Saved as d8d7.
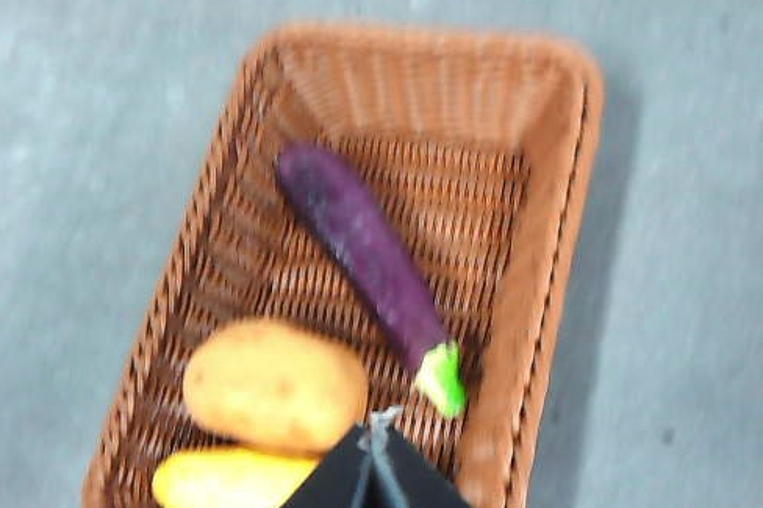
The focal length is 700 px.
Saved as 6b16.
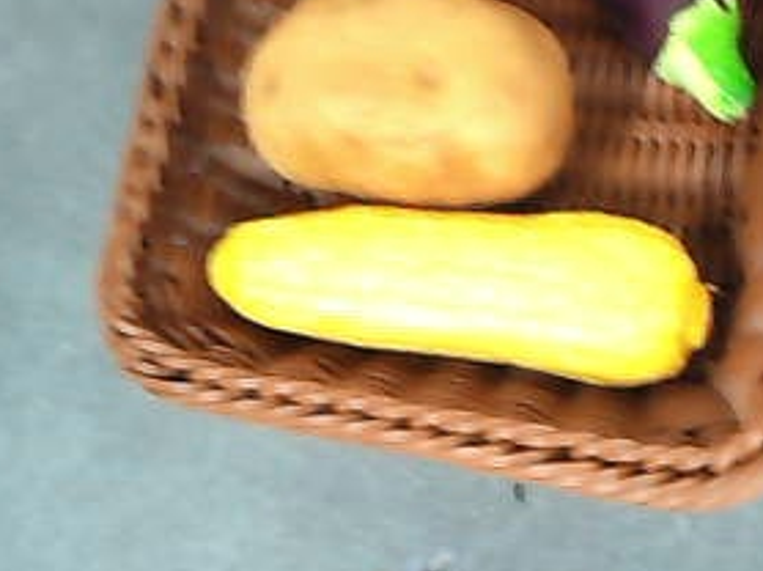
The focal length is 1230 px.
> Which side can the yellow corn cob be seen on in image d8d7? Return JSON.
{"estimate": "left"}
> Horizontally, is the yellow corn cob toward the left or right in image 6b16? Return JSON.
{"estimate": "right"}
